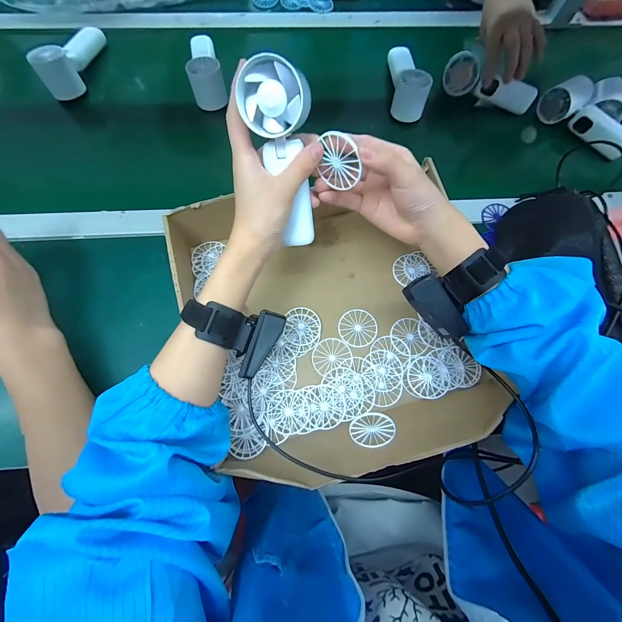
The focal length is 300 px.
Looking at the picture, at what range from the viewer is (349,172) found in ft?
0.880

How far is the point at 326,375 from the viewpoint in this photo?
368 mm

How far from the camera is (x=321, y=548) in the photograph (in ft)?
1.023

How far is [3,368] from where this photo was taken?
300mm

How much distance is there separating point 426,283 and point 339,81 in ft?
3.367

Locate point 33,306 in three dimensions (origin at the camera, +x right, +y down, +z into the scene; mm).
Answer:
(-305, -5, 324)

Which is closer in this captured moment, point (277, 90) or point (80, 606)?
point (80, 606)

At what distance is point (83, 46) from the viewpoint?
0.503 metres

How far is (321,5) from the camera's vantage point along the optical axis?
599 millimetres

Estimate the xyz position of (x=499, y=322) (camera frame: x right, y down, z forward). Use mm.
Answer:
(168, 10, 263)

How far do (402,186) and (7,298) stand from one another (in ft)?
1.348

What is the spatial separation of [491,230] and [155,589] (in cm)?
53.4

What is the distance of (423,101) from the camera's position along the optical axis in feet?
1.600

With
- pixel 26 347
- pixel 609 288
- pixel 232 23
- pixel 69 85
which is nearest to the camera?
pixel 26 347

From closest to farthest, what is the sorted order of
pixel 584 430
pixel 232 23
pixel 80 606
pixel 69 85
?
1. pixel 80 606
2. pixel 584 430
3. pixel 69 85
4. pixel 232 23

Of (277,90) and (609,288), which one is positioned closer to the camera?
(277,90)

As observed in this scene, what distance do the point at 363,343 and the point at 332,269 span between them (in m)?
0.116

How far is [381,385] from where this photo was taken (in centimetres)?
36.6

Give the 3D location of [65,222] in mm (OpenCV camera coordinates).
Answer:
(-353, -128, 425)

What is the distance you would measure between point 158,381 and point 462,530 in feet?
1.147

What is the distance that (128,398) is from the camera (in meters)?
0.240

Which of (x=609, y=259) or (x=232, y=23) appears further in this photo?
(x=232, y=23)

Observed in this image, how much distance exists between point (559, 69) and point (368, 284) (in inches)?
40.78
